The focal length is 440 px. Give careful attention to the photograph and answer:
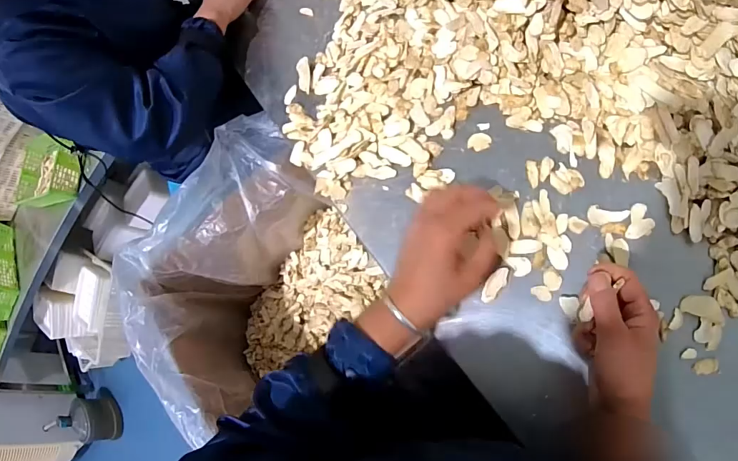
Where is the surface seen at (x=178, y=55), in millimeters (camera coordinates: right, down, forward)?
(-277, -248, 551)

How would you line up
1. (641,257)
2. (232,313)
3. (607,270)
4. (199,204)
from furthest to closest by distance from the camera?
(232,313), (199,204), (641,257), (607,270)

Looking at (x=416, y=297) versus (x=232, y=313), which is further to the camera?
(x=232, y=313)

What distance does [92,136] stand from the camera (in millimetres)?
517

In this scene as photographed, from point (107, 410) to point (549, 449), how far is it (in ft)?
7.722

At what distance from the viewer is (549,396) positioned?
0.376m

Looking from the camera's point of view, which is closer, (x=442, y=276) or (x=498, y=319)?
(x=442, y=276)

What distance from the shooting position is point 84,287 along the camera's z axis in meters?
1.416

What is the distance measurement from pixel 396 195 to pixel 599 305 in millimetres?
262

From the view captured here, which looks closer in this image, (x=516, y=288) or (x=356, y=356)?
(x=356, y=356)

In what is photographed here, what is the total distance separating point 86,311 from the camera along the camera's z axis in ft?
4.623

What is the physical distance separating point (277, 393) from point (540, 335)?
0.255 meters

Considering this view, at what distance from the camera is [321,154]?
543mm

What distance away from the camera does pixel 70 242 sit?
1671mm

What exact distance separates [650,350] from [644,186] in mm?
176

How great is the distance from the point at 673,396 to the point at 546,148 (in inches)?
11.31

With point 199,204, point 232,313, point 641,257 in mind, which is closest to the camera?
point 641,257

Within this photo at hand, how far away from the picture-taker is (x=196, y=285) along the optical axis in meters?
0.871

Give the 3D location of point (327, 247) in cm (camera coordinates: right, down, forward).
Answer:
(-8.1, 3.4, 85.4)

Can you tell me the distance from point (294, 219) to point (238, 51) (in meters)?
0.346

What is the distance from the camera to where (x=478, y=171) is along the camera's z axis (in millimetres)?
457

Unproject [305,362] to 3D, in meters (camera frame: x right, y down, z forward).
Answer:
(-0.060, 0.122, 0.389)

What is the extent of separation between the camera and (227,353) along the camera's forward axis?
2.990 ft
